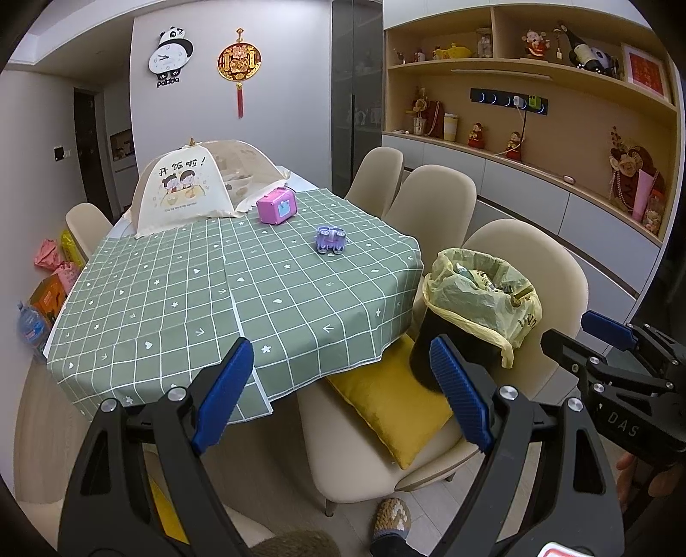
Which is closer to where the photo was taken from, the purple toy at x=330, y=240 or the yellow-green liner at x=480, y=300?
yellow-green liner
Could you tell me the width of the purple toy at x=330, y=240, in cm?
6.5
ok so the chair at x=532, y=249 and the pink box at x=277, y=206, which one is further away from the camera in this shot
pink box
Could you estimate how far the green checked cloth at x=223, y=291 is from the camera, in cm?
45.3
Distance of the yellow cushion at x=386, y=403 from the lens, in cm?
50.7
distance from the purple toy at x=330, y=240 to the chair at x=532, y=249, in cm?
44.8
